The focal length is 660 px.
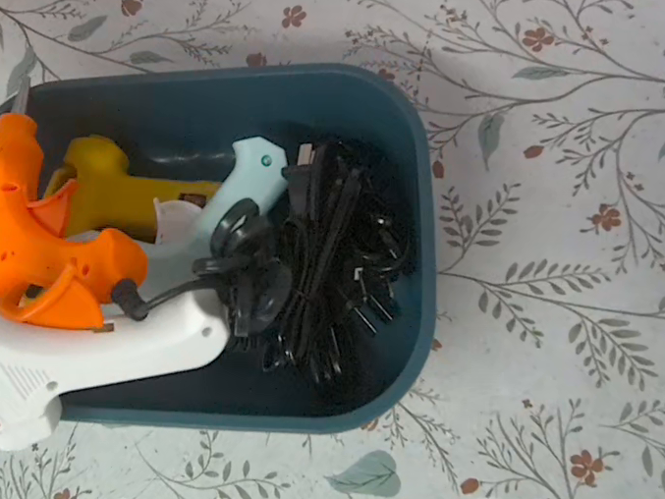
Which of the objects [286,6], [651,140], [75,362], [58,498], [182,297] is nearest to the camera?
[75,362]

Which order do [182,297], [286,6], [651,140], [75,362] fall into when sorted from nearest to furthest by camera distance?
[75,362]
[182,297]
[651,140]
[286,6]

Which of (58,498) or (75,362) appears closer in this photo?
(75,362)

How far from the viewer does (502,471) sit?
0.329 m

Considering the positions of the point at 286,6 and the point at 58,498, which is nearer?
the point at 58,498

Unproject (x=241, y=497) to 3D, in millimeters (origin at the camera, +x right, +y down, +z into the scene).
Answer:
(-48, 113, 334)

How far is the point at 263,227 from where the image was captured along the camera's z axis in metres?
0.335

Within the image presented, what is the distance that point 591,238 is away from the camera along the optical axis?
1.186 ft

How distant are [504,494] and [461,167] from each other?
15.7 cm

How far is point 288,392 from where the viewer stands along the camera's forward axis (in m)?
0.343

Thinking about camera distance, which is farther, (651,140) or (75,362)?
(651,140)

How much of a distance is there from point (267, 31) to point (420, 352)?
0.751 ft

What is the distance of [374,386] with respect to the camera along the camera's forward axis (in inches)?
13.28

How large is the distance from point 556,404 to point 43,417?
237 millimetres

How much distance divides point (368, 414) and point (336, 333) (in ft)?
0.170

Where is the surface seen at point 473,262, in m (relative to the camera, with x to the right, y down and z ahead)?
(0.071, 0.005, 0.362)

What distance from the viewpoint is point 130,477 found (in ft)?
1.117

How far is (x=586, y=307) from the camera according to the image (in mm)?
350

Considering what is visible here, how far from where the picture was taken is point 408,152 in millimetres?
339

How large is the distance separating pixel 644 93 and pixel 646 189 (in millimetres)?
54

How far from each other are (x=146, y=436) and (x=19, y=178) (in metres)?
0.145

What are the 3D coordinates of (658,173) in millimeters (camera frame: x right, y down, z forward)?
(166, -39, 369)

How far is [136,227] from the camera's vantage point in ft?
1.123
